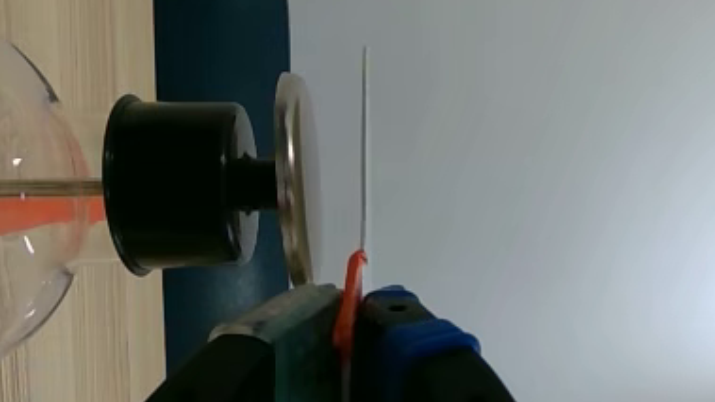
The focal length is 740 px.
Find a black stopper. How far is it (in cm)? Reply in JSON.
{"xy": [187, 184], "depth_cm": 14.5}
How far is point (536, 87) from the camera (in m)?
1.165
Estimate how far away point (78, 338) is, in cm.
39.8
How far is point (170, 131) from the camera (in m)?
0.144
